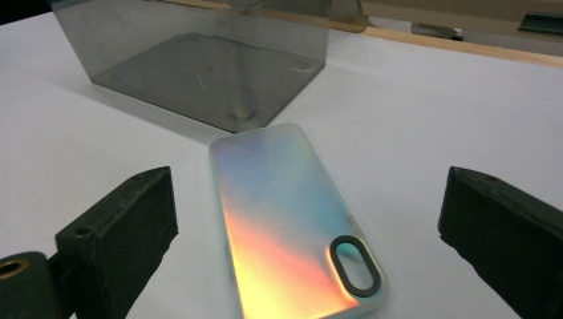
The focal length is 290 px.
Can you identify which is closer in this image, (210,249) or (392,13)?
(210,249)

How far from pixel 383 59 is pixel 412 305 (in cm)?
27.8

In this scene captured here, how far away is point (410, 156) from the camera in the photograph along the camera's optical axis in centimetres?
21.6

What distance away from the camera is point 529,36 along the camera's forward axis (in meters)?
1.086

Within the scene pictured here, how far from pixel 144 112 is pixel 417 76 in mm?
279

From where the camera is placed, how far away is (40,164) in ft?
0.727

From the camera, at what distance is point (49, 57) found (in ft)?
1.211

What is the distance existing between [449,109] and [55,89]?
1.308ft

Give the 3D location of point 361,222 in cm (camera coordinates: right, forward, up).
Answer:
(4.9, 17.6, -3.9)

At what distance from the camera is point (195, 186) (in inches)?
7.89

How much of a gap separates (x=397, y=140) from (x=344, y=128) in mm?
43

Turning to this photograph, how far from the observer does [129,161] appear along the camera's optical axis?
221mm

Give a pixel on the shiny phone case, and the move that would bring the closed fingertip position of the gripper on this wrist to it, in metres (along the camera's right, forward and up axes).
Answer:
[292,219], offset (-0.002, 0.066, -0.031)

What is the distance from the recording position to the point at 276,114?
0.258m

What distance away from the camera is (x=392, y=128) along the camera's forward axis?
0.242 metres

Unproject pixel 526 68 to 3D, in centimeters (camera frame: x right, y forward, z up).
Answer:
(26.5, 30.9, 9.8)

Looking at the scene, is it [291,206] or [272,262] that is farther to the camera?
[291,206]
